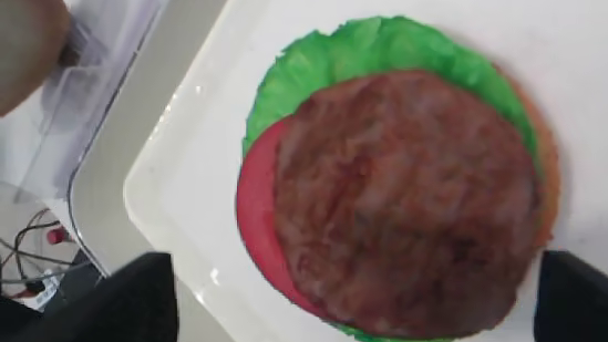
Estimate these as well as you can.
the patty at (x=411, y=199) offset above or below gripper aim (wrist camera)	Up: 9mm.
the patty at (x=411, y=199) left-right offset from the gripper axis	Right: 15mm.
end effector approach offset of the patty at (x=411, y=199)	29mm.
